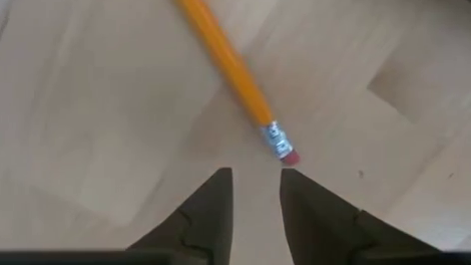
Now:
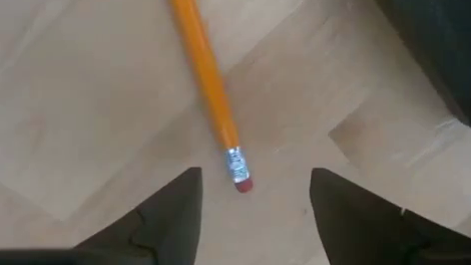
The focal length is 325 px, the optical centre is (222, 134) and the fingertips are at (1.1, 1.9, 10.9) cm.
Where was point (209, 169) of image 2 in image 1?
[250, 151]
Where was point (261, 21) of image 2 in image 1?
out of view
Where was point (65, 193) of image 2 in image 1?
[122, 199]
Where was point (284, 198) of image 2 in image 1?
[335, 162]
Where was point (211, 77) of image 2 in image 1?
[232, 61]
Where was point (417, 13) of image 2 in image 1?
out of view
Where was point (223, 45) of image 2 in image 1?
[237, 26]
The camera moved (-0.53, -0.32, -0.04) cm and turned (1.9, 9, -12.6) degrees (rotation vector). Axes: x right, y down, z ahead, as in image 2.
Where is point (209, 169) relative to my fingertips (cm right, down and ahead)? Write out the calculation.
Match in image 1: (250, 151)
Lens distortion: small
With the camera's turn undone = (250, 151) rotated by (-1.9, -9, 12.6) degrees = (194, 162)
Shift in x = 194 − 209 = -15 px
Pixels from centre = 194 − 222 = -28 px
Depth = (focal length × move right − pixels from centre × move ahead) ÷ shift = (325 × (-0.53) − (-28) × (-0.04)) ÷ (-15) = (-172.25 − 1.12) ÷ (-15) = -173.37 ÷ (-15) = 11.6 cm
Right of the camera = (x − centre x) × depth ÷ focal length = (209 − 222) × 11.6 ÷ 325 = -0.5 cm
Down from the camera = (y − centre y) × depth ÷ focal length = (169 − 134) × 11.6 ÷ 325 = 1.2 cm
From the fingertips = (right, down, depth) − fingertips = (-0.5, 1.2, 11.6) − (1.1, 1.9, 10.9) = (-1.6, -0.7, 0.7) cm
Between the fingers? maybe
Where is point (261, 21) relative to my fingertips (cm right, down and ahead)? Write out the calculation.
Match in image 1: out of view, so can't triangulate
Depth ≈ 10.9 cm
Right of the camera = (x − centre x) × depth ÷ focal length = (261 − 222) × 10.9 ÷ 325 = 1.3 cm
Down from the camera = (y − centre y) × depth ÷ focal length = (21 − 134) × 10.9 ÷ 325 = -3.8 cm
From the fingertips = (right, down, depth) − fingertips = (1.3, -3.8, 10.9) − (1.1, 1.9, 10.9) = (0.2, -5.7, 0.0) cm
Between the fingers? no
